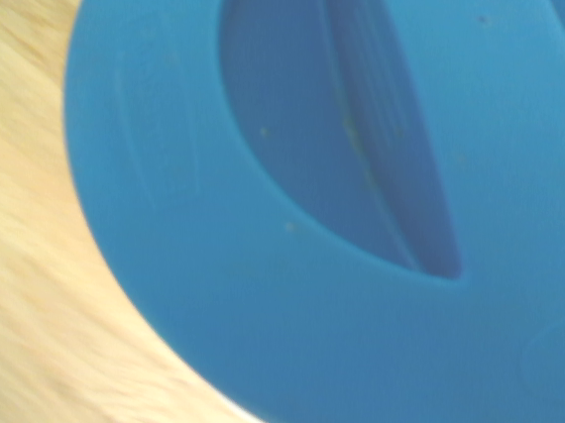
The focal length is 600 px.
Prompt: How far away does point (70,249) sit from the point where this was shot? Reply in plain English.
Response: The camera is separated from point (70,249) by 44.2 cm.

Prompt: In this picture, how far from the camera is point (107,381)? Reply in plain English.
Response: In this image, the depth of point (107,381) is roughly 44.7 cm.

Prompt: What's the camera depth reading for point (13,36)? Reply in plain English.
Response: Point (13,36) has a depth from the camera of 43.7 cm.

